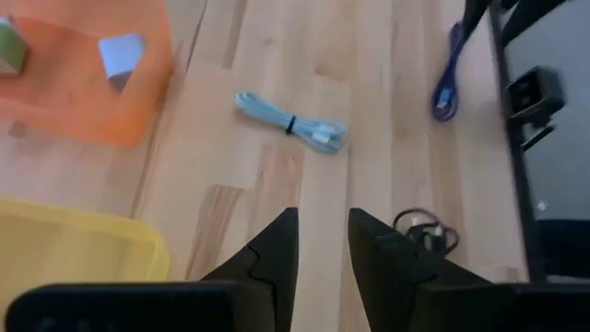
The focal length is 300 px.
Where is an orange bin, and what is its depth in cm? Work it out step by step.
Position in the image: (62, 98)
Edges: (23, 72), (171, 72)
Apparent size = 171 − 23 = 148 px
Real size ≈ 13.7 cm
Distance = focal length × real size / apparent size = 300 × 13.7 / 148 = 27.8 cm
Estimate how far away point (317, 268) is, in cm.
26.9
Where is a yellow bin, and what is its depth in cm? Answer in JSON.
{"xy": [64, 245], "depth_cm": 24.1}
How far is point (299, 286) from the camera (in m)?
0.262
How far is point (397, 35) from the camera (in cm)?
37.4
